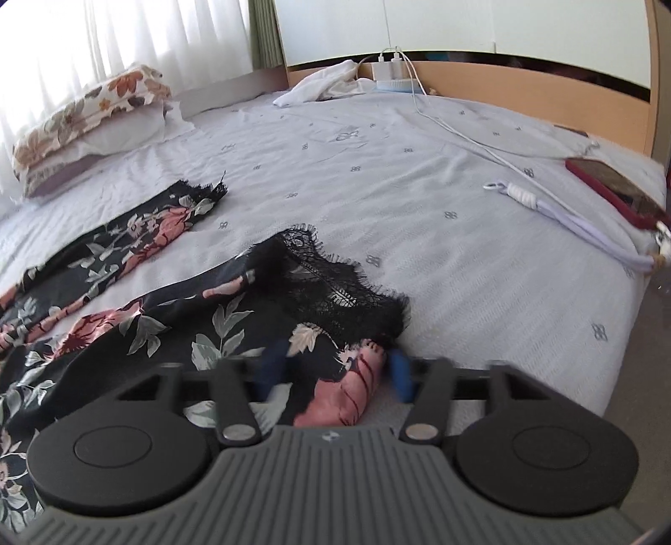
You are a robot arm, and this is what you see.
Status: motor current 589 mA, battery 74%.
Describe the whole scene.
A bed with a pale sheet has a black floral garment with lace edging spread across it, close to a dark gripper. A phone and white cables lie on the right, and floral and plain pillows sit at the back left. Sheer curtains let in light behind the bed.
I want the one farther from the camera, the surface at (105, 59) or the pillow at (88, 122). Answer in a sentence.
That's the surface at (105, 59).
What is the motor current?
The motor current is 589 mA.
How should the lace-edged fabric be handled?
Grip it gently and lift it slowly so the delicate lace doesn't snag or tear.
How far does the surface at (204, 224) lie from the point of view of this shot? Roughly is fine. Answer in a sentence.
The surface at (204, 224) sits about 32 centimetres away.
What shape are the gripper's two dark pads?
Round, flattened discs
